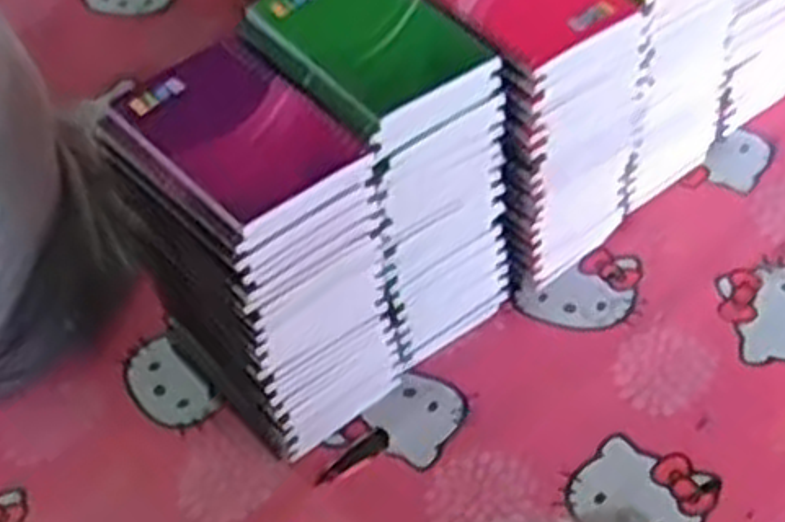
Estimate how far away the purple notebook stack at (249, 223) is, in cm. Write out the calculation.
Edges: (197, 52), (341, 426)
Real span ≈ 22.9 cm
Span in the image = √((341 − 197)² + (426 − 52)²) = 401 px
Focal length ≈ 1170 px
Distance = focal length × real span ÷ span in the image = 1170 × 22.9 ÷ 401 = 66.8 cm
